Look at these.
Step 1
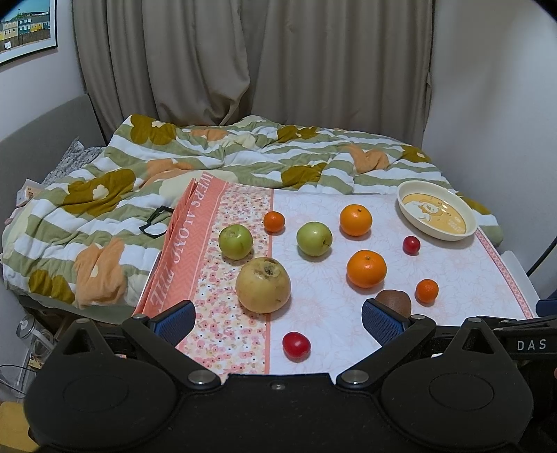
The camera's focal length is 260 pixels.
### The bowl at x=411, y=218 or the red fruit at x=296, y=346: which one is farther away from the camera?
The bowl, by depth.

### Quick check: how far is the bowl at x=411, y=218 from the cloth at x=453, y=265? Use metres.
About 0.12 m, straight-line.

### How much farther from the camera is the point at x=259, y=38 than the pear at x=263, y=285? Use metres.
0.80 m.

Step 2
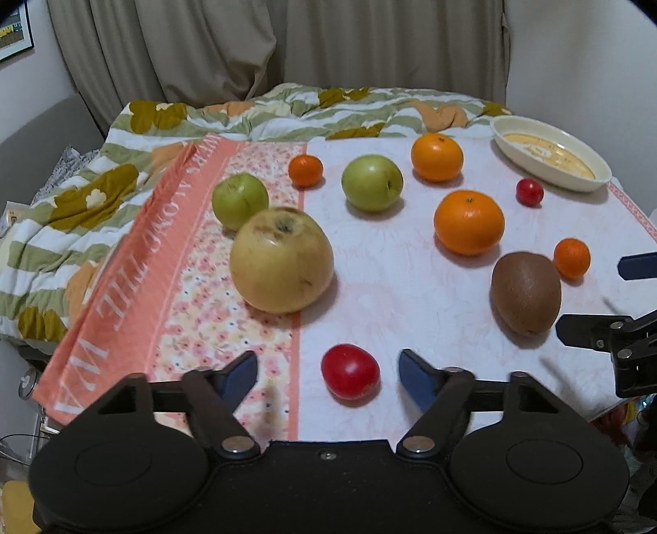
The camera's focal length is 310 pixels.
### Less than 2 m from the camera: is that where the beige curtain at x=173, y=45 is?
Yes

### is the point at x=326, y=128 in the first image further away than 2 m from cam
No

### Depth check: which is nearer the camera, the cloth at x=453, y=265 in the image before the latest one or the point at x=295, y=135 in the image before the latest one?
the cloth at x=453, y=265 in the image before the latest one

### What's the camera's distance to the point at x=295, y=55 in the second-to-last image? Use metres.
1.21 m from the camera.

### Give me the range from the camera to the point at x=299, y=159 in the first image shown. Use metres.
1.05 m or so.

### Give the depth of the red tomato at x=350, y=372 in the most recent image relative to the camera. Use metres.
0.16 m or so.

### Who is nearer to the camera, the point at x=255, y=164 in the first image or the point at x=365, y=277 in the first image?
The point at x=365, y=277 in the first image.

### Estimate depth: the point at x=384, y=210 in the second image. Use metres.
Roughly 0.28 m.

